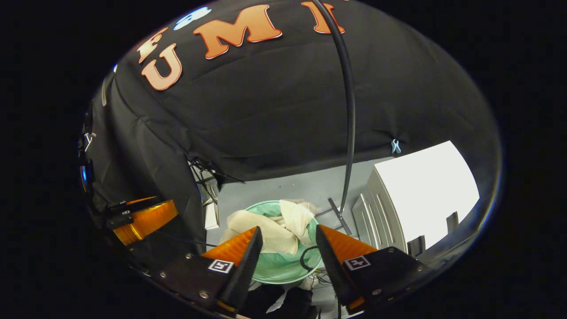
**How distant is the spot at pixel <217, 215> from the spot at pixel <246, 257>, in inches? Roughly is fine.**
47 in.

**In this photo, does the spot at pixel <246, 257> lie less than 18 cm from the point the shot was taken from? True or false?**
True.

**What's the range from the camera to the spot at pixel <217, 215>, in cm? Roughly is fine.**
104 cm.

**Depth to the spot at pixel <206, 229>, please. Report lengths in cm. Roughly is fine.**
96 cm.

